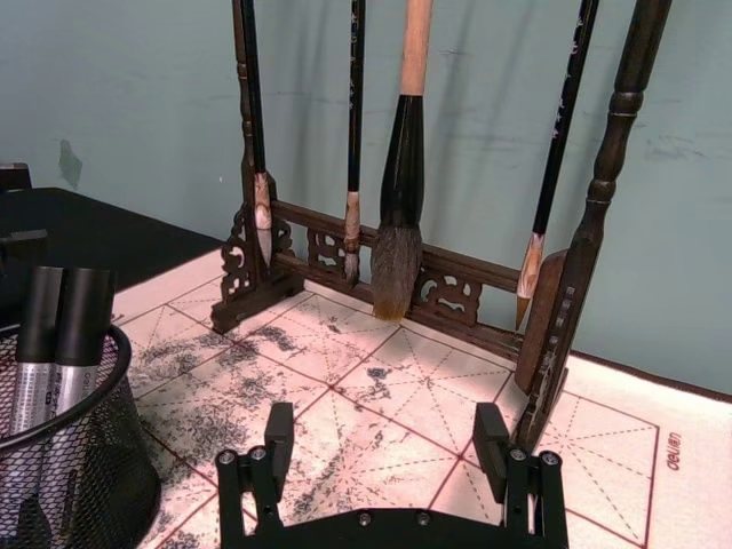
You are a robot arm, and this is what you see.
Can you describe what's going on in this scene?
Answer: Several brushes with dark or light handles hang from a carved dark wooden rack, above a pale mat printed with red squares and dashed guide lines and marked with grey smudges. A black mesh container with black-capped markers stands on the left, and a pale blue-green wall is behind. Two black gripper fingers reach in from the bottom edge.
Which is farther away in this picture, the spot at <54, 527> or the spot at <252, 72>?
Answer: spot at <252, 72>
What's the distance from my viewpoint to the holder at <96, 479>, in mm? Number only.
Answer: 190
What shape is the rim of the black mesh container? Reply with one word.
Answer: Round
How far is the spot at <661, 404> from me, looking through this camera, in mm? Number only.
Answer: 309
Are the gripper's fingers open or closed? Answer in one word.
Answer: Open
